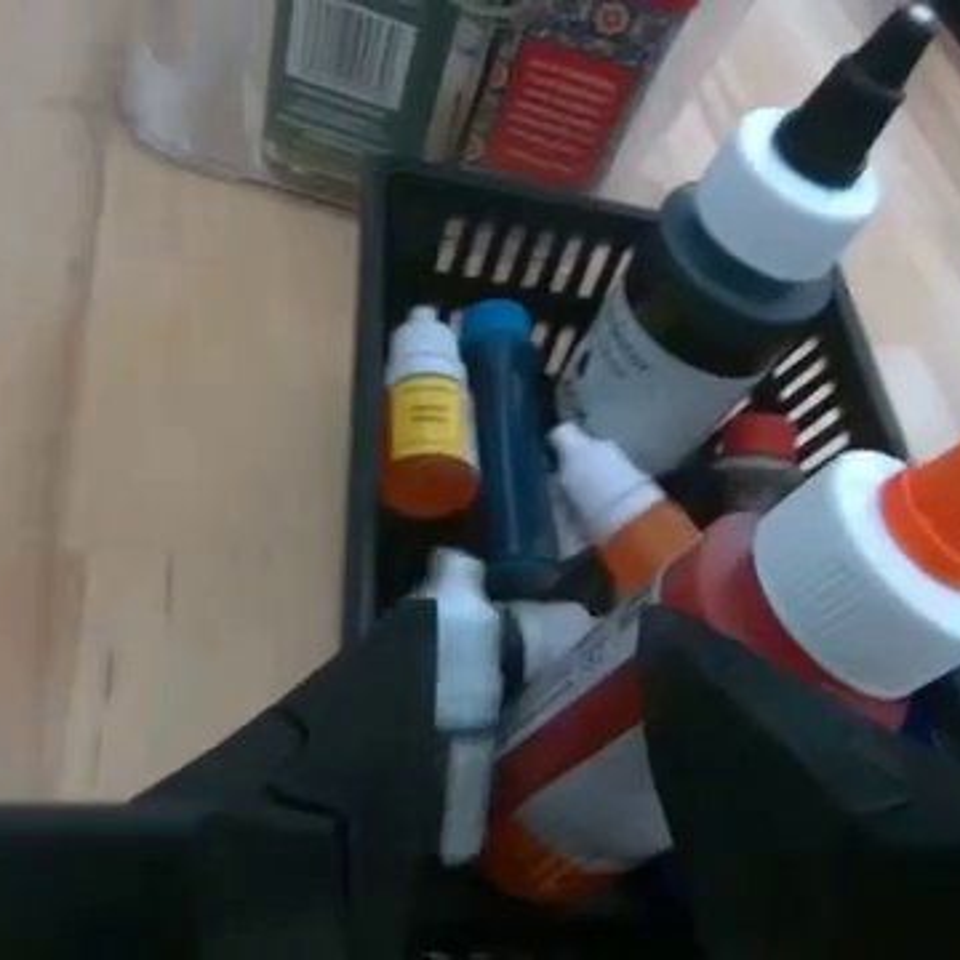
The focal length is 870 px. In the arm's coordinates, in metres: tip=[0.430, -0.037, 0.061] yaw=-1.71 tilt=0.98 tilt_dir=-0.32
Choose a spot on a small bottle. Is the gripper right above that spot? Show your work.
Small bottle: at (478, 700)
Going straight down, the gripper lands at: (496, 706)
Gap right in the picture: about -0.003 m
Gap up in the picture: about 0.001 m
Picture right, in the arm's axes = (cos(yaw), sin(yaw)) = (cos(-1.71), sin(-1.71)) = (-0.139, -0.990)
Picture up, in the arm's axes = (-sin(yaw), cos(yaw)) = (0.990, -0.139)
Move = gap right * picture right + gap up * picture up = -0.003 * (-0.139, -0.990) + 0.001 * (0.990, -0.139) = (0.001, 0.003) m
New position = tip + move = (0.430, -0.037) + (0.001, 0.003) = (0.431, -0.034) m
Distance to move = sqrt(0.001^2 + 0.003^2) = 0.003 m
Lined up (within 0.02 m)? 0.003 < 0.02, so yes
